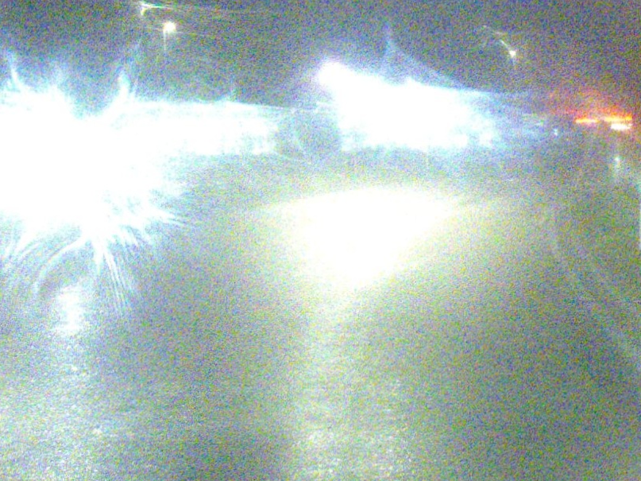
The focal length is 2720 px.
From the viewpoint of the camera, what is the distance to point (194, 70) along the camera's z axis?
232 ft

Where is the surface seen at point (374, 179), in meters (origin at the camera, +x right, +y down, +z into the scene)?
(1.40, -1.58, 70.76)

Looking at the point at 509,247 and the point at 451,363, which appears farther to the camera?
the point at 509,247

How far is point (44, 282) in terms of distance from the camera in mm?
26691

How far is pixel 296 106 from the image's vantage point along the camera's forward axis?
2784 inches

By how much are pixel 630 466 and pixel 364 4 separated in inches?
2307

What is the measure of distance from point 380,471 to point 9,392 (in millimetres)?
4096

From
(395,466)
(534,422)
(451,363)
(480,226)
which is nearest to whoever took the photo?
(395,466)

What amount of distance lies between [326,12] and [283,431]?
57.4 metres

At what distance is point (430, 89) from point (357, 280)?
526 cm

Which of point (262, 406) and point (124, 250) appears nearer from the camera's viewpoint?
point (262, 406)

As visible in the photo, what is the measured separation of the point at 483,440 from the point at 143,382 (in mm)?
3655

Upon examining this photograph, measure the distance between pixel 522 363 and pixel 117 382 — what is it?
9.78 ft

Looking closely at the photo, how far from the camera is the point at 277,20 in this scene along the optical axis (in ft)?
232

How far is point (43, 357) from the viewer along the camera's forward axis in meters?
17.8

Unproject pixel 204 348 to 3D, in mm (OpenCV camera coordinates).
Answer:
(-802, 742, 18911)

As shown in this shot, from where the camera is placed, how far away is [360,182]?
70.8 m

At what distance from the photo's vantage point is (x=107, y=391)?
16.1 meters

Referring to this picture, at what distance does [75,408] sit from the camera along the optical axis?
48.2ft

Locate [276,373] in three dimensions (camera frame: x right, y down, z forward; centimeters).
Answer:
(-27, 82, 1695)

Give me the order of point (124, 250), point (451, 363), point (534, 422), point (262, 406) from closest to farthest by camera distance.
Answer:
point (534, 422)
point (262, 406)
point (451, 363)
point (124, 250)

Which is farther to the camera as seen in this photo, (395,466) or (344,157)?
(344,157)

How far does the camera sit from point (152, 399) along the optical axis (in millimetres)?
15444
